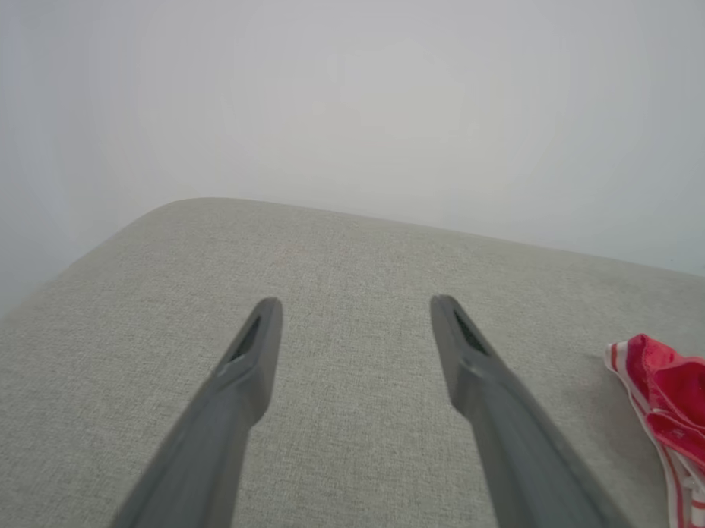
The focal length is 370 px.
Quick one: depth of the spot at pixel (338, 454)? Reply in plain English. 0.22 m.
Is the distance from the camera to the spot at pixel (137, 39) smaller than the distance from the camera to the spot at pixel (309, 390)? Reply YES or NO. NO
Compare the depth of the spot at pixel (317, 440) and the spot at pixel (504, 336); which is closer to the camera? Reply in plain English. The spot at pixel (317, 440) is nearer.
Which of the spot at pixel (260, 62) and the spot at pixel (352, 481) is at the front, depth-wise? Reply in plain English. Closer: the spot at pixel (352, 481)
